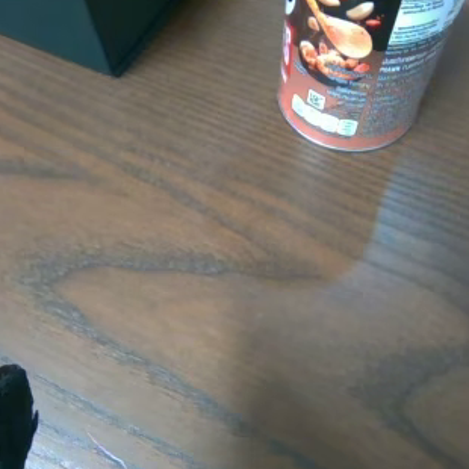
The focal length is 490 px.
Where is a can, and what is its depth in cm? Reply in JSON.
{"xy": [375, 3], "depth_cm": 15.4}
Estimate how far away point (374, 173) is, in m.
0.22
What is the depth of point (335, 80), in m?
0.19
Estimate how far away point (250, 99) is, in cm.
23.8
